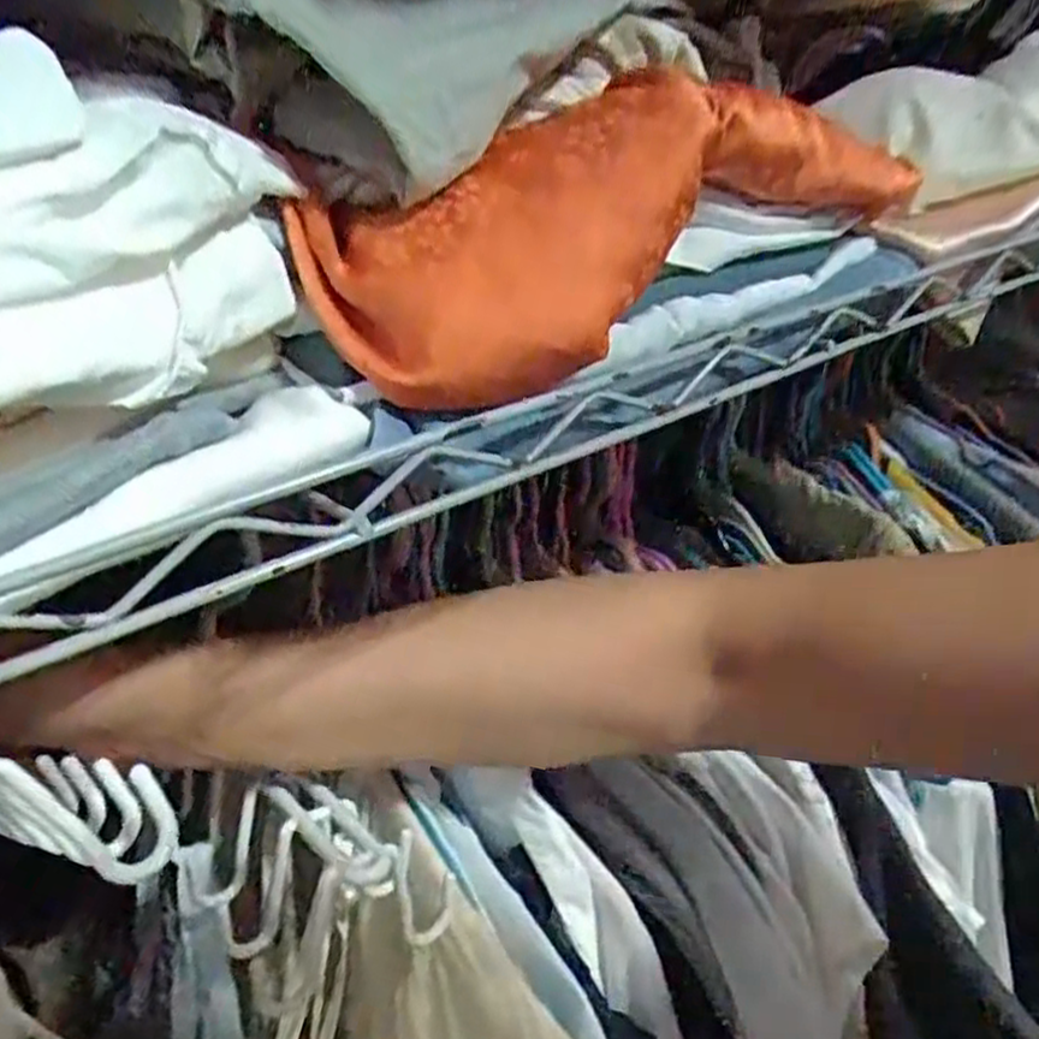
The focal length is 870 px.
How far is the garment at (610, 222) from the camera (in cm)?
31.1
